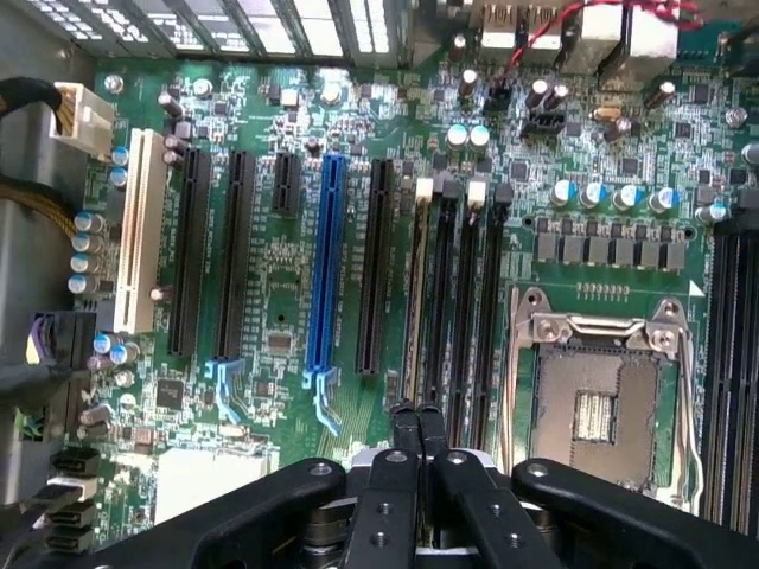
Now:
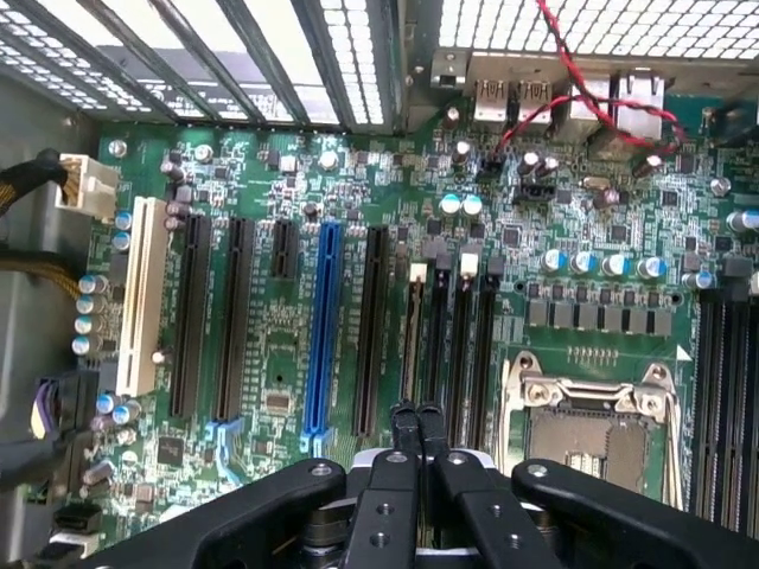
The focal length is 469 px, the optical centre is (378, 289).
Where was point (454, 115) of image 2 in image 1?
[461, 43]
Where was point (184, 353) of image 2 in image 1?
[183, 291]
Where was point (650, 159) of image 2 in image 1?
[664, 86]
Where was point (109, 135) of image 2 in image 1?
[105, 71]
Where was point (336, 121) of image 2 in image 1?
[339, 52]
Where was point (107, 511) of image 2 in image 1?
[105, 455]
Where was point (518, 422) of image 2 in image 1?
[527, 360]
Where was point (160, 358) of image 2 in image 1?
[158, 295]
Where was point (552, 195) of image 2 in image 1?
[561, 124]
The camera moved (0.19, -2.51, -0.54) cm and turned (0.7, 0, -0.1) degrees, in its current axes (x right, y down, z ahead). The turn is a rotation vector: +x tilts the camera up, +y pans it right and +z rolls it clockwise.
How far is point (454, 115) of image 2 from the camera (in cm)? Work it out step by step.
Match in image 1: (461, 43)
Lens distortion: small
With the camera's turn undone = (461, 43) rotated by (-0.7, 0, 0.1) degrees = (461, 50)
Disparity in y = 50 - 115 = -65 px
Pixels from centre = 50 - 289 = -239 px
Depth = (focal length * move down - pixels from centre * move ahead) / disparity = (469 * (-2.51) - (-239) * (-0.54)) / (-65) = (-1177.19 - 129.06) / (-65) = -1306.25 / (-65) = 20.1 cm
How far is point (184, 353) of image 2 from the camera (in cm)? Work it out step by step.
Match in image 1: (183, 291)
Lens distortion: small
With the camera's turn undone = (183, 291) rotated by (-0.7, 0, 0.1) degrees = (183, 296)
Disparity in y = 296 - 353 = -57 px
Pixels from centre = 296 - 289 = 7 px
Depth = (focal length * move down - pixels from centre * move ahead) / disparity = (469 * (-2.51) - 7 * (-0.54)) / (-57) = (-1177.19 - (-3.78)) / (-57) = -1173.41 / (-57) = 20.6 cm
